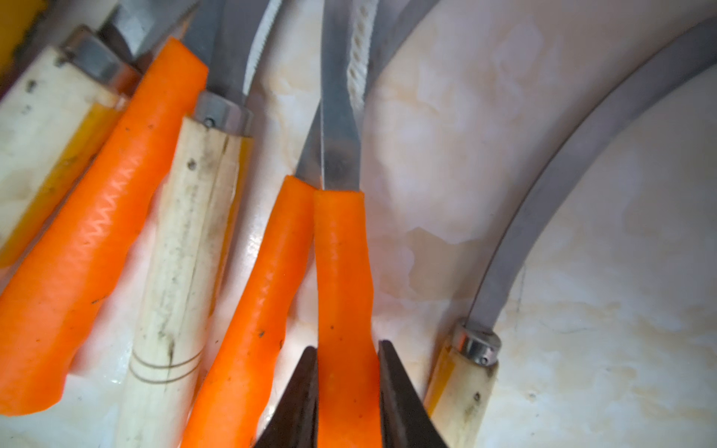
> What's the distance from my viewpoint to the surface at (517, 74)?
Somewhere near 88 mm.
> What's the distance from my viewpoint to the wooden-handled sickle at pixel (466, 387)?
I'd estimate 100 mm.
> How much distance separates the camera from the surface at (274, 322)?
Close to 97 mm.
> Estimate the distance that separates the wooden-handled sickle at pixel (466, 387) and the surface at (267, 231).
96 mm or so.
> camera to the surface at (302, 284) distance pls
It's about 106 mm away.
> Please tell me the depth of the surface at (267, 231) as seen from the camera.
Estimated at 91 mm.
> How far into the scene is the surface at (574, 120), counting from the camera?
I'd estimate 92 mm.
> Tell me the distance from the camera to the surface at (348, 380).
The surface at (348, 380) sits about 78 mm away.
